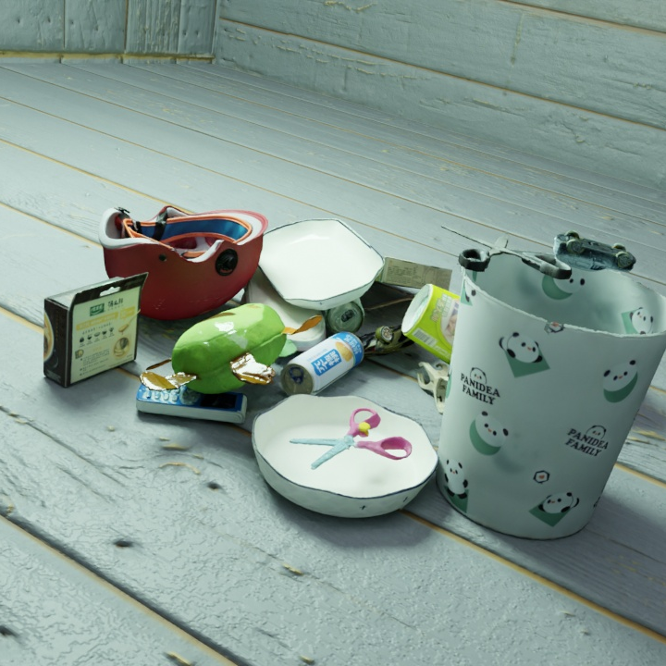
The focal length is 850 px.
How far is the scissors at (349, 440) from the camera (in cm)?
89.4
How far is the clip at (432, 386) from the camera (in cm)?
113.9
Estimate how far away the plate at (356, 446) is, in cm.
92.6
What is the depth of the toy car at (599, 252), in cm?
92.3
